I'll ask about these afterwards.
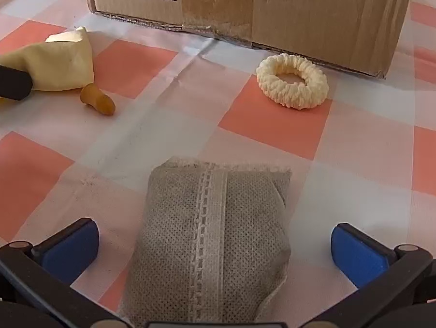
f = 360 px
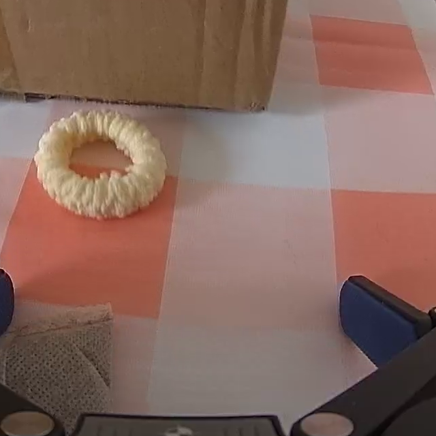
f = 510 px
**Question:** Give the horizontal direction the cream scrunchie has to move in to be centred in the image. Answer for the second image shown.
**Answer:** Right.

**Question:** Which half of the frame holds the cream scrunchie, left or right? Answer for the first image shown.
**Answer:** Right.

